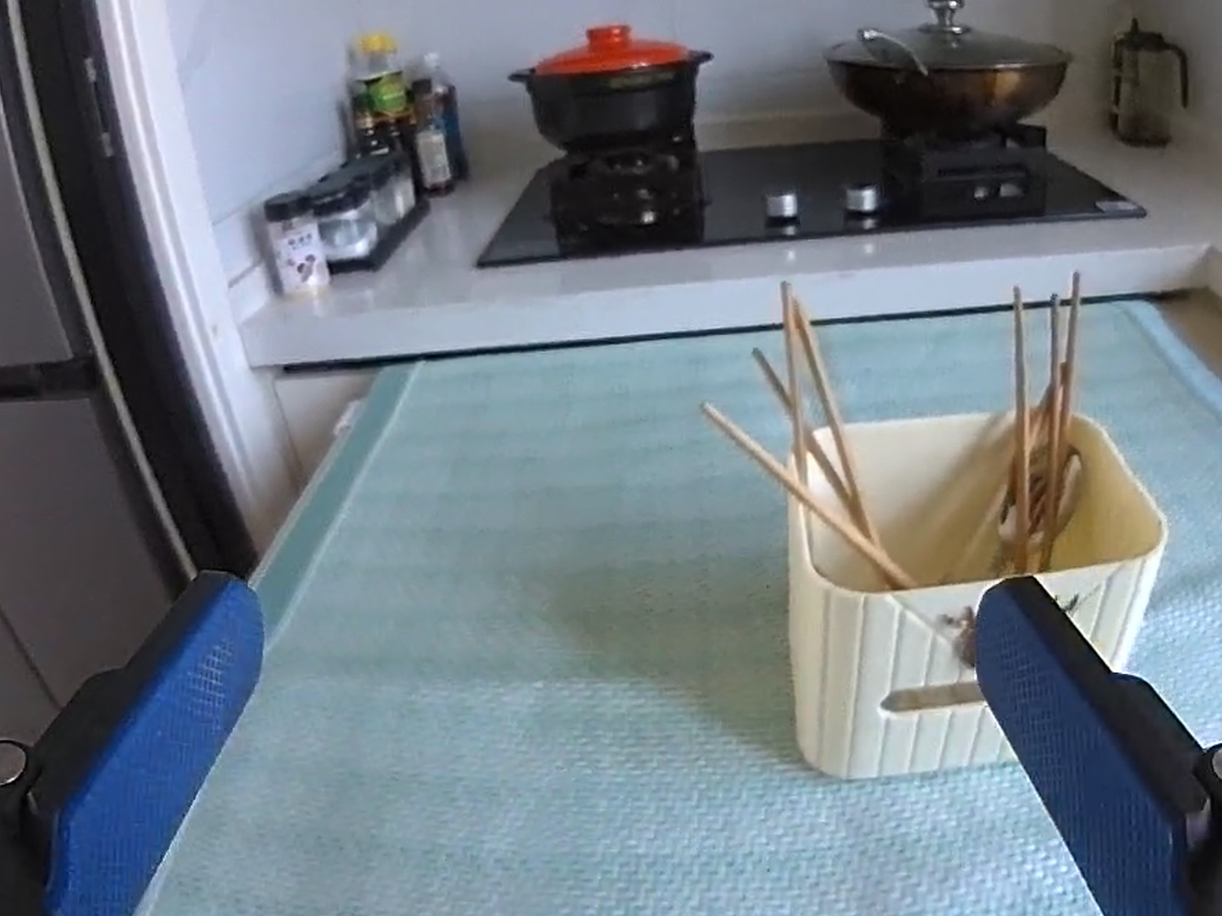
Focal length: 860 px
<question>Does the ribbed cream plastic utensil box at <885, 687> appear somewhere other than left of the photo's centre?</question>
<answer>yes</answer>
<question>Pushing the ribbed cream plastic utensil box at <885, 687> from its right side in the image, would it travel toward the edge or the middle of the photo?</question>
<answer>the middle</answer>
